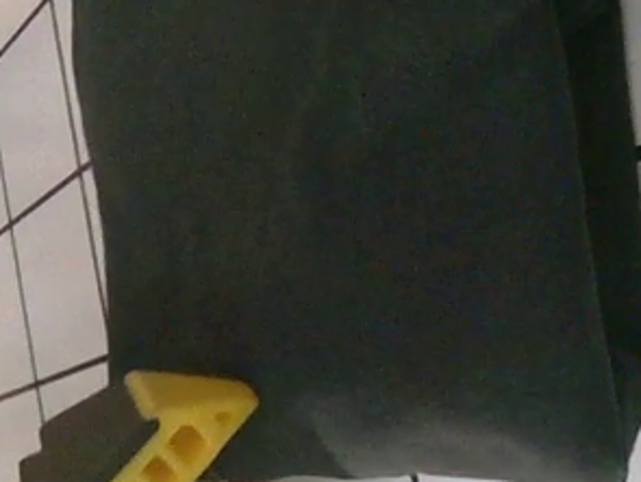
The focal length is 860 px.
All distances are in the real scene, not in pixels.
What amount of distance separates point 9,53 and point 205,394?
1.152 feet

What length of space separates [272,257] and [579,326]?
0.364 ft

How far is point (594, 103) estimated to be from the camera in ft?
0.744

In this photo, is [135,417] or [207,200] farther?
[207,200]

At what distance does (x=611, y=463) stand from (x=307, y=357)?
98mm

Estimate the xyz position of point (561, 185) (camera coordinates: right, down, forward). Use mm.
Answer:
(58, -13, 207)

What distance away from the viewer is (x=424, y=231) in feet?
0.759

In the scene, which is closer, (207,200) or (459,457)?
(459,457)

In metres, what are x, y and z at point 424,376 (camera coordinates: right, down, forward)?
(0.028, 0.036, 0.226)

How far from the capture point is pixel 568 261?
0.204 m

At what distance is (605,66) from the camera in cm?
22.6

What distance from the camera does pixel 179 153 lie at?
333mm

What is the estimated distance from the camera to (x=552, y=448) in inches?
8.04

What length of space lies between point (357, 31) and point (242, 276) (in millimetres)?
91

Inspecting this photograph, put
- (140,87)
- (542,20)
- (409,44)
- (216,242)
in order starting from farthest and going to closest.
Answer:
1. (140,87)
2. (216,242)
3. (409,44)
4. (542,20)

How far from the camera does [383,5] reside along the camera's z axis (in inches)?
9.63

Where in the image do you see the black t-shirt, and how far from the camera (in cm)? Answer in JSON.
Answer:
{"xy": [348, 124], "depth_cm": 25.4}

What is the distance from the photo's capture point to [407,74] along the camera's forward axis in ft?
0.779
